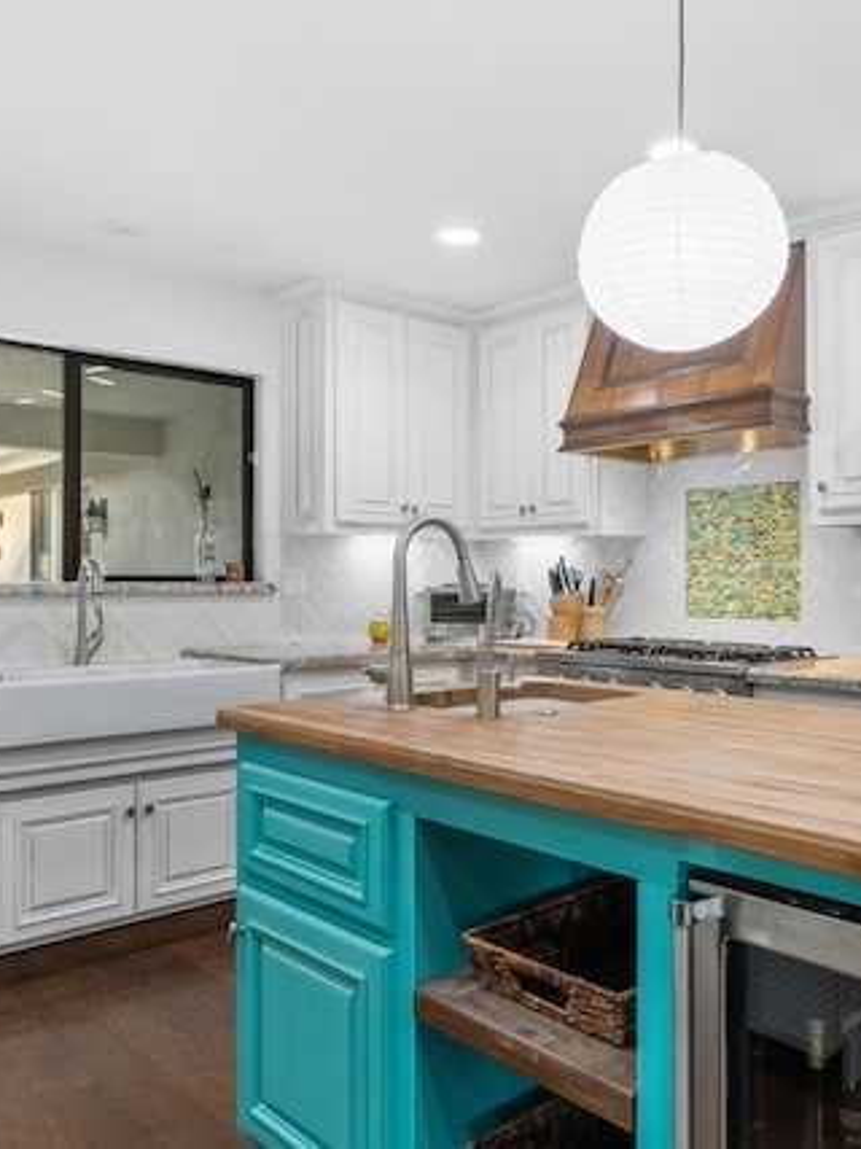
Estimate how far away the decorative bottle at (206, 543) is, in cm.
423.8
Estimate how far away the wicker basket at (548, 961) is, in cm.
168.9
